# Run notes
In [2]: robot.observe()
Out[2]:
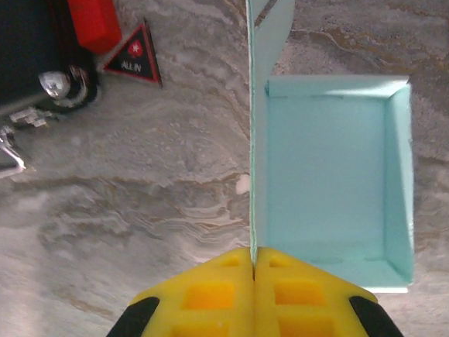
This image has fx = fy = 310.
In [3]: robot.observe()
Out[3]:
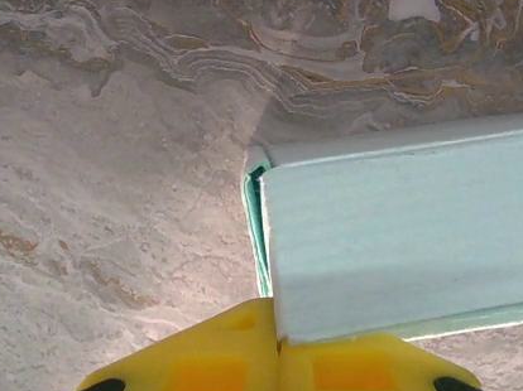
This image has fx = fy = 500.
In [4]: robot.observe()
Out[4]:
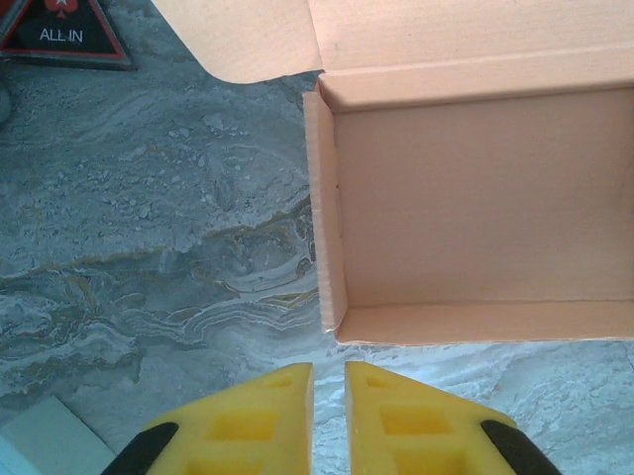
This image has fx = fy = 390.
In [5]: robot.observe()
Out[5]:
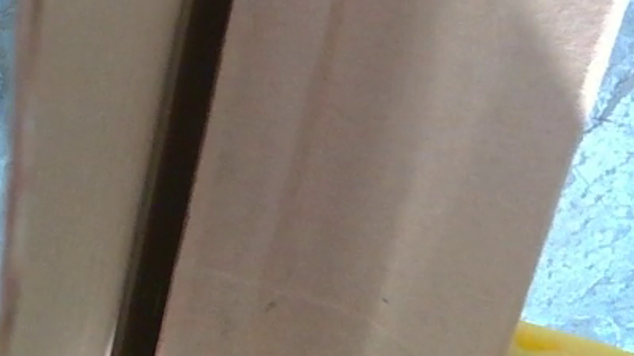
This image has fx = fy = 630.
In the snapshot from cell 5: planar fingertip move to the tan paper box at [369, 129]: 0 inches right, 2 inches up.
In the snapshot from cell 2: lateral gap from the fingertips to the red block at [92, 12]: 6 inches left.
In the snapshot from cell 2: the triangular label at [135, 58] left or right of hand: Left.
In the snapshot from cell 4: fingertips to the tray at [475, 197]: 5 inches.
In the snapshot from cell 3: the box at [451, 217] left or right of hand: Right.
